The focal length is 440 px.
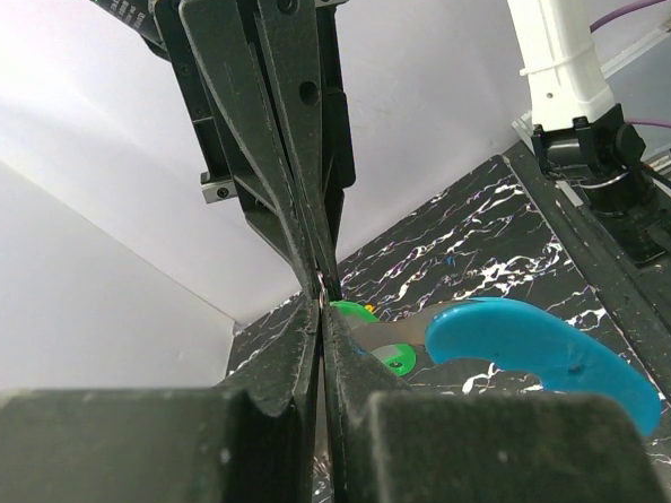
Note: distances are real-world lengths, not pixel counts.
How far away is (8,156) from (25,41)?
0.231m

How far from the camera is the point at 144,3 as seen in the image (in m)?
0.232

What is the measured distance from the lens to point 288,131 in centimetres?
17.3

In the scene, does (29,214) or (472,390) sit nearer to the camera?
(472,390)

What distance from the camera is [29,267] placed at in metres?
0.747

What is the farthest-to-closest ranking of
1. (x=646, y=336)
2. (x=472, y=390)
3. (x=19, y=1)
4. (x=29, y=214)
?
(x=29, y=214)
(x=19, y=1)
(x=472, y=390)
(x=646, y=336)

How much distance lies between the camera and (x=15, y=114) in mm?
736

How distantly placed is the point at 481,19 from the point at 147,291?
0.796 m

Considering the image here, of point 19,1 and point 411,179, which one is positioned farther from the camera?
point 411,179

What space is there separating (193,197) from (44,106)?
0.282 m

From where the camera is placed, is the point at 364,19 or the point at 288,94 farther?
the point at 364,19

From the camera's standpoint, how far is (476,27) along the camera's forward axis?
26.72 inches

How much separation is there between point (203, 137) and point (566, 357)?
0.601ft

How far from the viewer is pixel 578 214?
1.899 ft

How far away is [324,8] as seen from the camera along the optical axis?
0.625ft

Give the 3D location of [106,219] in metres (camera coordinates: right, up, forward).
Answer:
(-0.464, 0.064, 0.884)

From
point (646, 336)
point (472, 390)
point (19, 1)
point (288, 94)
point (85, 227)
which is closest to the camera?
point (288, 94)

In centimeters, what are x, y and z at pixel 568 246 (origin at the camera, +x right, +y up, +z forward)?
(29.4, 0.6, 56.0)

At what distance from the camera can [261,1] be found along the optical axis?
16.3cm

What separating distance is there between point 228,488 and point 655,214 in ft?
1.919

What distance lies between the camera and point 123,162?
2.617ft

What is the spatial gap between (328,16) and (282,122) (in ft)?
0.191

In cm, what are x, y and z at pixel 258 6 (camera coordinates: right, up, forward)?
(-2.9, 9.3, 16.7)
